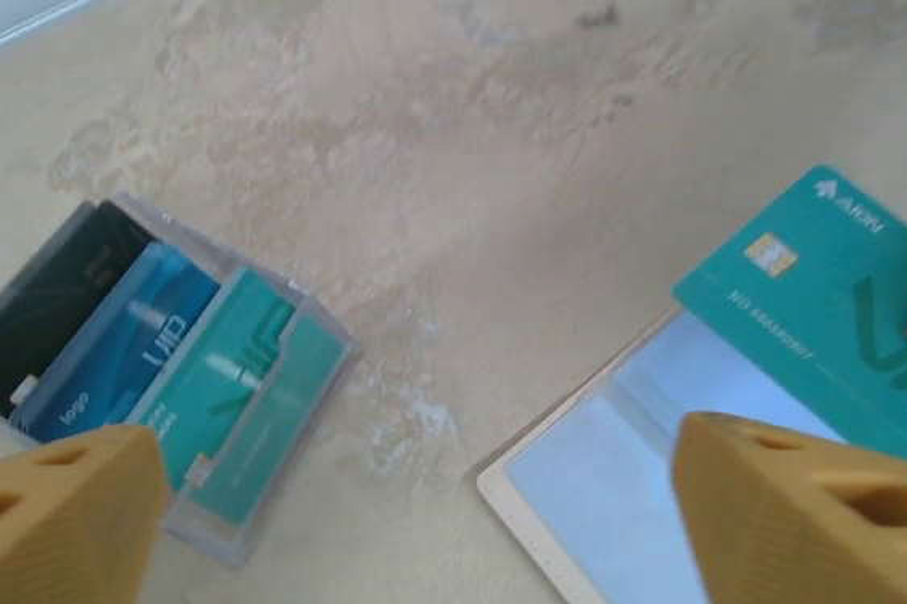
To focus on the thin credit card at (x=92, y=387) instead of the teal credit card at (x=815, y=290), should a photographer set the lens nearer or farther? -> Farther
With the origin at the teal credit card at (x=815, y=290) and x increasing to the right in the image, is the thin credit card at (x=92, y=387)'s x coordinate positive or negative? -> Negative
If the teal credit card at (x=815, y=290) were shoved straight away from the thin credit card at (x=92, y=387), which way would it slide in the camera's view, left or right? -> Right
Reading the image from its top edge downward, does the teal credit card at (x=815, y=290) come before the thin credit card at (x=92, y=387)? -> Yes
